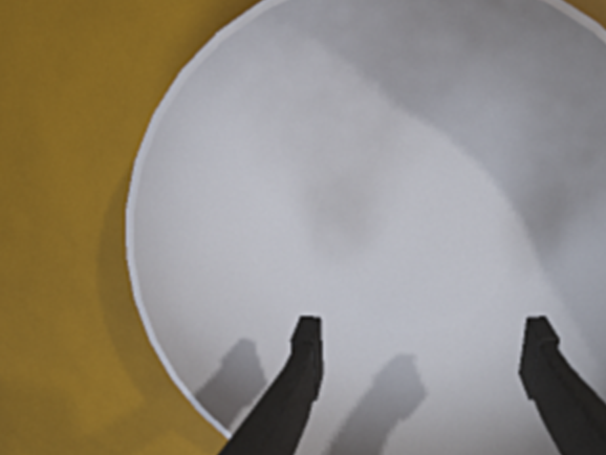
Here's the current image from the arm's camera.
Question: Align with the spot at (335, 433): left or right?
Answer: Left

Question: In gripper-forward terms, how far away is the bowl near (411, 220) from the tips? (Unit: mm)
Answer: Approximately 43 mm

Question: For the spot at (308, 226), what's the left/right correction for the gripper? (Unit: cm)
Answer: Left: 4.3 cm

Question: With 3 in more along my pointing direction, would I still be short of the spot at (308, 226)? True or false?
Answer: False

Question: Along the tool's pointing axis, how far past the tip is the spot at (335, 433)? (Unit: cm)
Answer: Approximately 2.4 cm

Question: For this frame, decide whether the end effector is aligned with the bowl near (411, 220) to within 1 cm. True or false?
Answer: False

